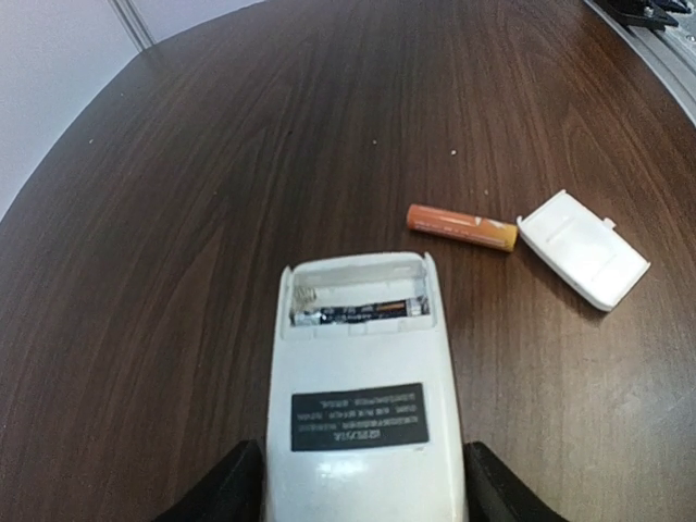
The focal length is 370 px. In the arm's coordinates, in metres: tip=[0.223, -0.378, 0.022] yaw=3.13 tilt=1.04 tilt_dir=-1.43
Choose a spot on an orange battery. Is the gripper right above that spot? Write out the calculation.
Orange battery: pixel (462, 227)
Spot straight below the gripper: (361, 461)
Error right in the image ~ 0.038 m
Error up in the image ~ 0.080 m
Image right, in the arm's axes = (cos(yaw), sin(yaw)) = (cos(3.13), sin(3.13)) = (-1.000, 0.012)
Image up, in the arm's axes = (-sin(yaw), cos(yaw)) = (-0.012, -1.000)
Move = error right * image right + error up * image up = 0.038 * (-1.000, 0.012) + 0.080 * (-0.012, -1.000) = (-0.039, -0.080) m
New position = tip + move = (0.223, -0.378) + (-0.039, -0.080) = (0.184, -0.458) m
Distance to move = sqrt((-0.039)**2 + (-0.080)**2) = 0.089 m
Lined up (within 0.02 m)? 0.089 >= 0.02, so no
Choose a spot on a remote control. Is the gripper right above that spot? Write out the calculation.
Remote control: pixel (364, 371)
Spot straight below the gripper: (361, 461)
Error right in the image ~ 0.005 m
Error up in the image ~ 0.022 m
Image right, in the arm's axes = (cos(yaw), sin(yaw)) = (cos(3.13), sin(3.13)) = (-1.000, 0.012)
Image up, in the arm's axes = (-sin(yaw), cos(yaw)) = (-0.012, -1.000)
Move = error right * image right + error up * image up = 0.005 * (-1.000, 0.012) + 0.022 * (-0.012, -1.000) = (-0.005, -0.022) m
New position = tip + move = (0.223, -0.378) + (-0.005, -0.022) = (0.218, -0.400) m
Distance to move = sqrt((-0.005)**2 + (-0.022)**2) = 0.023 m
Lined up (within 0.02 m)? 0.023 >= 0.02, so no
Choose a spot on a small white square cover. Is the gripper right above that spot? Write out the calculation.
Small white square cover: pixel (584, 262)
Spot straight below the gripper: (361, 461)
Error right in the image ~ 0.082 m
Error up in the image ~ 0.062 m
Image right, in the arm's axes = (cos(yaw), sin(yaw)) = (cos(3.13), sin(3.13)) = (-1.000, 0.012)
Image up, in the arm's axes = (-sin(yaw), cos(yaw)) = (-0.012, -1.000)
Move = error right * image right + error up * image up = 0.082 * (-1.000, 0.012) + 0.062 * (-0.012, -1.000) = (-0.083, -0.061) m
New position = tip + move = (0.223, -0.378) + (-0.083, -0.061) = (0.140, -0.439) m
Distance to move = sqrt((-0.083)**2 + (-0.061)**2) = 0.103 m
Lined up (within 0.02 m)? 0.103 >= 0.02, so no
